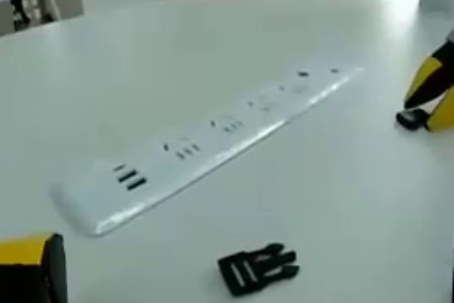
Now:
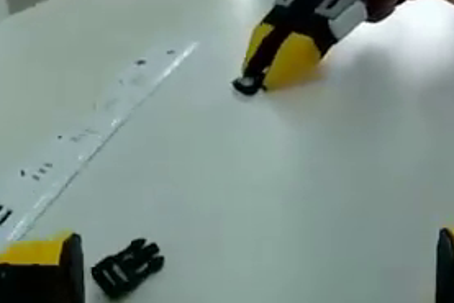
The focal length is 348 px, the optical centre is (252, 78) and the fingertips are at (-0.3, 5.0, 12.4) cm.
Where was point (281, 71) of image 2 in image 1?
[446, 114]
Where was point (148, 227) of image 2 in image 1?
[288, 231]
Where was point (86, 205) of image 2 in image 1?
[227, 195]
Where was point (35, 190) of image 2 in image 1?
[176, 167]
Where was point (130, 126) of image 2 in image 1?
[286, 132]
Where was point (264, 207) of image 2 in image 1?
[405, 244]
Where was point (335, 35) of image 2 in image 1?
out of view
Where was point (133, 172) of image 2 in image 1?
[284, 177]
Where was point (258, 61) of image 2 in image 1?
[419, 98]
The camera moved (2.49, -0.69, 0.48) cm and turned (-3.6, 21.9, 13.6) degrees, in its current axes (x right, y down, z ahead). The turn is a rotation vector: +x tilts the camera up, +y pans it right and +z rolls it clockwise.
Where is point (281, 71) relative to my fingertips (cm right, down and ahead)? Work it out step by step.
In image 1: (446, 114)
Lens distortion: too large to triangulate
Depth by eye ≈ 26.7 cm
Right of the camera = (x - centre x) * depth / focal length = (281 - 252) * 26.7 / 348 = 2.2 cm
Down from the camera = (y - centre y) * depth / focal length = (71 - 78) * 26.7 / 348 = -0.5 cm
Offset = (right, down, depth) - fingertips = (2.2, -0.5, 26.7) - (-0.3, 5.0, 12.4) = (2.5, -5.5, 14.3) cm
Is that point where the fingertips would close? no
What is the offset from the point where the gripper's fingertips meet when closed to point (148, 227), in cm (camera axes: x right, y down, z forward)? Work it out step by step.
In image 1: (288, 231)
Lens distortion: too large to triangulate
Depth by eye ≈ 15.5 cm
Right of the camera ≈ -5.1 cm
Down from the camera ≈ 7.4 cm
Offset = (right, down, depth) - fingertips = (-5.1, 7.4, 15.5) - (-0.3, 5.0, 12.4) = (-4.8, 2.4, 3.1) cm
Is that point where the fingertips would close? no
